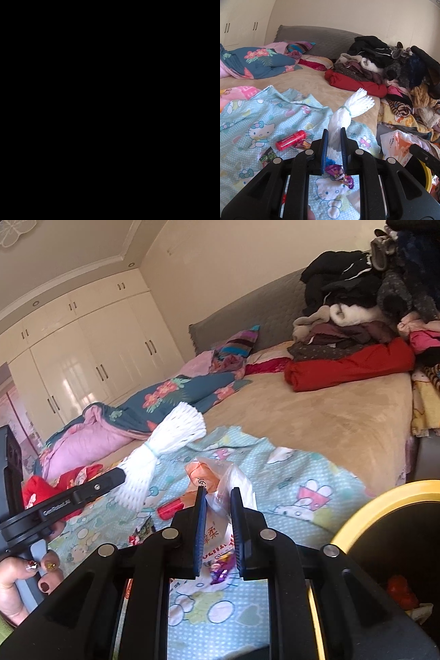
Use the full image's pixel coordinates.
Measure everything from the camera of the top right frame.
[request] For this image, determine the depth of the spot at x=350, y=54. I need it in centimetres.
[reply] Approx. 90.3 cm
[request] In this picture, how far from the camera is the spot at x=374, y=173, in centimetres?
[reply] Approx. 5.4 cm
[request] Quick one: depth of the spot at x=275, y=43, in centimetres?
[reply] Approx. 104.1 cm
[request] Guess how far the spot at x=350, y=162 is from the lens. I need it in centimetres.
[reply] Approx. 7.2 cm
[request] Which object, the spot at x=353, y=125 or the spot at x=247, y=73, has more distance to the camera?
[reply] The spot at x=247, y=73
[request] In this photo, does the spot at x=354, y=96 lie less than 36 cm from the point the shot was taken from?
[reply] Yes
